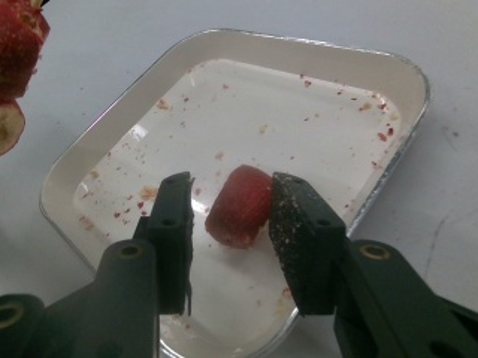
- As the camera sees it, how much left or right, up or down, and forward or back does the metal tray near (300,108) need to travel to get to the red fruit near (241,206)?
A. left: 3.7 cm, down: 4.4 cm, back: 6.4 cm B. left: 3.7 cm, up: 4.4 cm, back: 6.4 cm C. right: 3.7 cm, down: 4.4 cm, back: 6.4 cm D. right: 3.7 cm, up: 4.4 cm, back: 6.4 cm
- A
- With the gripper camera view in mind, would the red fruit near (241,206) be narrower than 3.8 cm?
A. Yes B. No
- A
